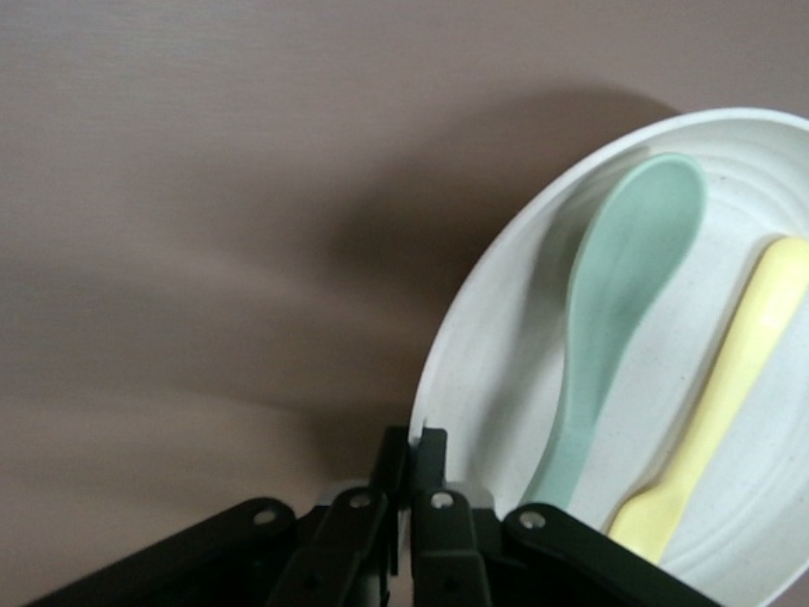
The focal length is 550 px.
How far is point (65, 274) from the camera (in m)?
0.156
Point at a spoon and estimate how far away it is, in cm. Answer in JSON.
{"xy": [645, 523], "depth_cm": 20.2}
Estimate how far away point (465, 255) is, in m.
0.185
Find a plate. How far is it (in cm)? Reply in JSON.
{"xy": [791, 470], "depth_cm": 21.4}
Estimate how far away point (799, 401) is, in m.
0.212
